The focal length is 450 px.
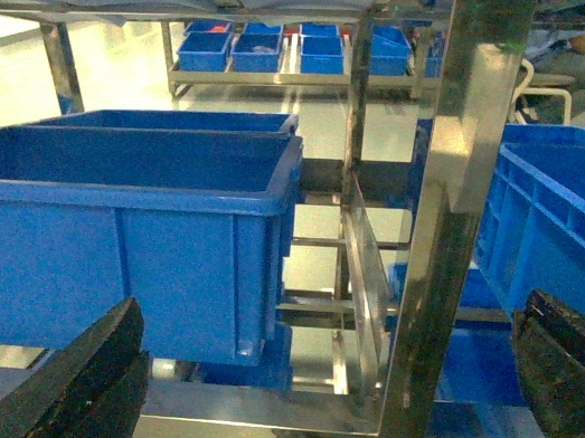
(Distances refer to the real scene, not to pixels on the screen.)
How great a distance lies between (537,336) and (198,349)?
376 millimetres

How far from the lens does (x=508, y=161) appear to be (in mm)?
524

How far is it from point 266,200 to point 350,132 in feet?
2.248

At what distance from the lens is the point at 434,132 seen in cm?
24.0

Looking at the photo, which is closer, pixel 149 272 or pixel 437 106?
pixel 437 106

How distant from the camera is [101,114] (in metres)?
0.986

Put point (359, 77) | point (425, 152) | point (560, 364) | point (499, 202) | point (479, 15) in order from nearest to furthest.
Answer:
point (560, 364) → point (479, 15) → point (425, 152) → point (499, 202) → point (359, 77)

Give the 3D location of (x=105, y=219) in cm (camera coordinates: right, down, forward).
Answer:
(-16.0, 0.0, 38.6)

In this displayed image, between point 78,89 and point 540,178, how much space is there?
97.3 cm

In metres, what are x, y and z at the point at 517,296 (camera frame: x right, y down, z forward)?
(0.245, 0.085, 0.493)

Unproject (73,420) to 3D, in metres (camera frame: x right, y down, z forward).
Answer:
(-0.037, 0.034, 0.077)

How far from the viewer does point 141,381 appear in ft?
0.317

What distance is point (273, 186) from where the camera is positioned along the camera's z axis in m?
0.399

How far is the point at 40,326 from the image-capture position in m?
0.439

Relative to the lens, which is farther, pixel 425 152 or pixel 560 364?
pixel 425 152

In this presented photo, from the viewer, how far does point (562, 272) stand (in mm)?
412

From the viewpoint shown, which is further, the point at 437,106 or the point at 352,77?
the point at 352,77

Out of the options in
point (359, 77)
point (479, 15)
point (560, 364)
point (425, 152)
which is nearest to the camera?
point (560, 364)

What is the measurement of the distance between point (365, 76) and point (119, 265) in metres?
0.723

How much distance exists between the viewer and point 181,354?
1.414 feet

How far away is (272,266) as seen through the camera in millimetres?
418

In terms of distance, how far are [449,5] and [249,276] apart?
10.49 inches
